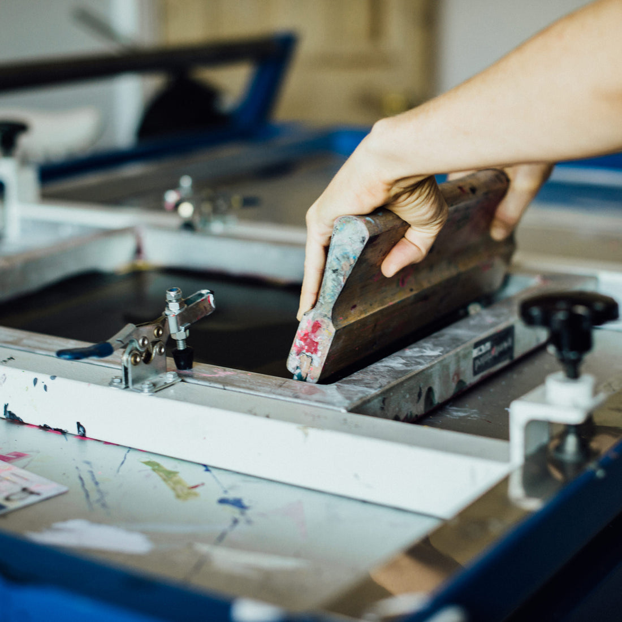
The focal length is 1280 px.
Say which is more distant from the camera: the wooden squeegee or the blue rubber grip.
1: the blue rubber grip
2: the wooden squeegee
2
What depth would a depth sensor at the camera report for the metal toggle clamp @ (151, 343)?
1: 905mm
2: 1518mm
3: 539mm
1
